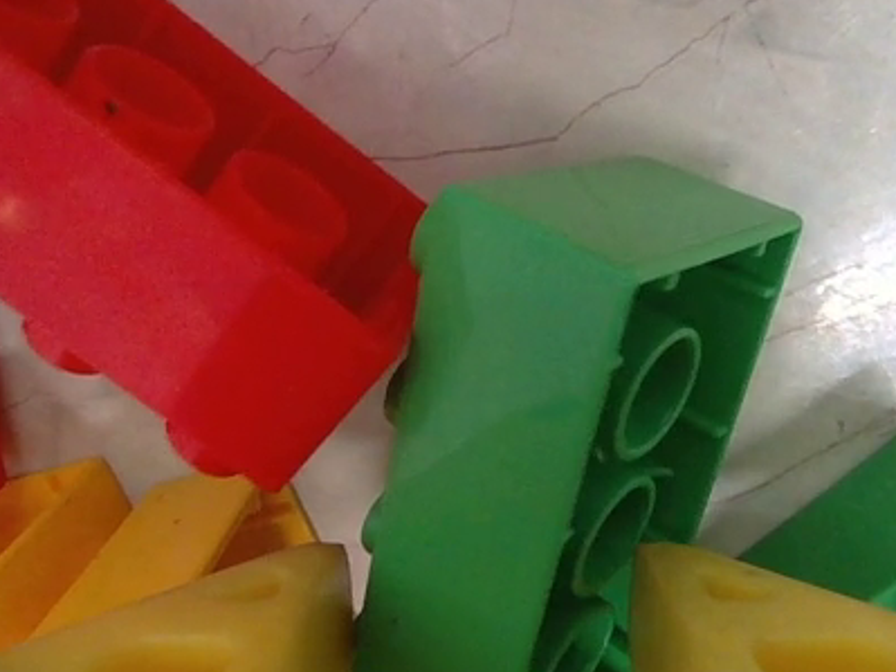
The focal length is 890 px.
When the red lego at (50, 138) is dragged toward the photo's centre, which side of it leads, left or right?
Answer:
Right.
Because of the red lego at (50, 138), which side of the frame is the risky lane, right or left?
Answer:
Left.
